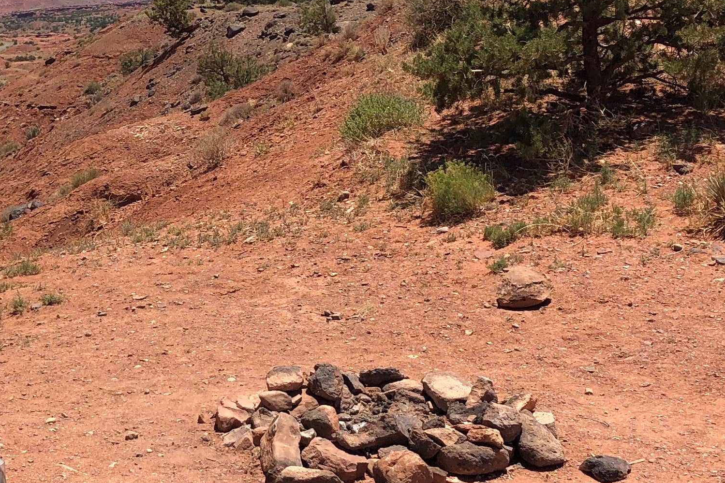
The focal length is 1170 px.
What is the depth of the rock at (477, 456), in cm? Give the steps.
Endpoints: (436, 454), (507, 468)
True size ≈ 36.3 cm
Size in the image = √((507 - 436)² + (468 - 454)²) = 72 px
Depth = focal length · true size / size in the image = 1170 · 36.3 / 72 = 589.9 cm
